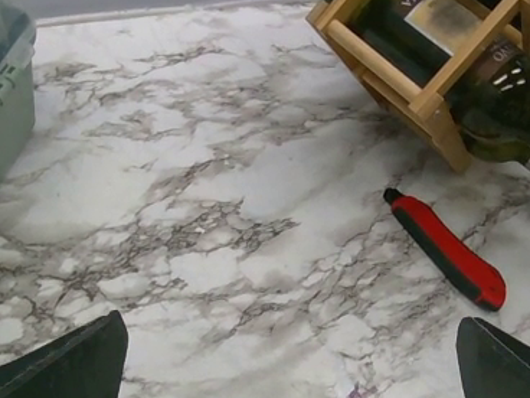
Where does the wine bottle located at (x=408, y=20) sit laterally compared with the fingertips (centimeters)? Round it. 8 centimetres right
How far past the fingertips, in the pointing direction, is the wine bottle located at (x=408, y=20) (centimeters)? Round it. around 35 centimetres
